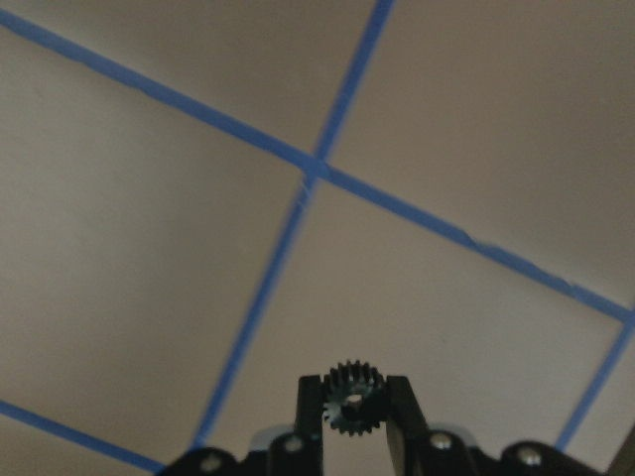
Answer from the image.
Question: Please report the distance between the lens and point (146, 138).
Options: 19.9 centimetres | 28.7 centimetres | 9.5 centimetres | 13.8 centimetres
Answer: 28.7 centimetres

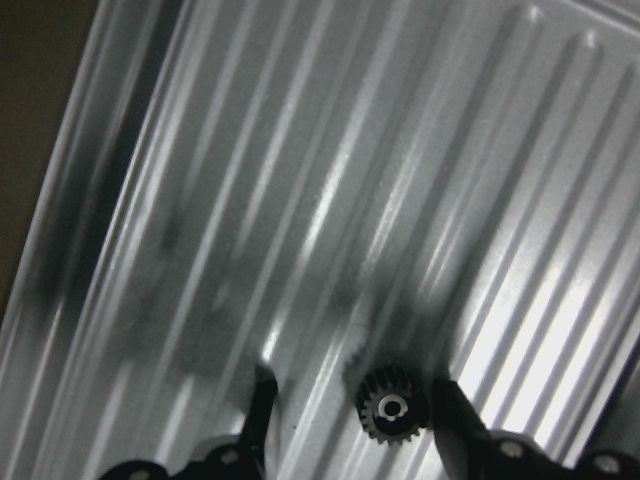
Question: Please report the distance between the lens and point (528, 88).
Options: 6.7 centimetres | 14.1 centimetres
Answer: 14.1 centimetres

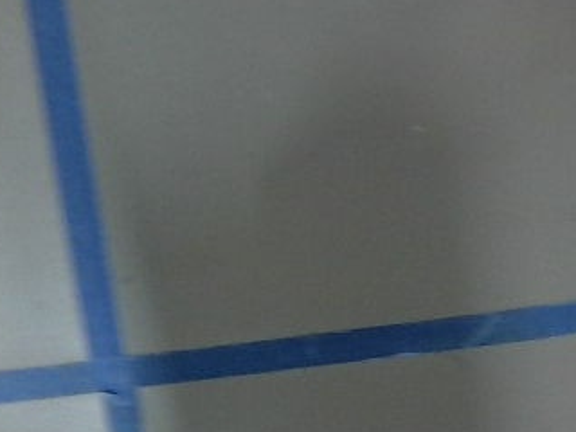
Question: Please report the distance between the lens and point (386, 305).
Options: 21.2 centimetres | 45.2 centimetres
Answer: 21.2 centimetres

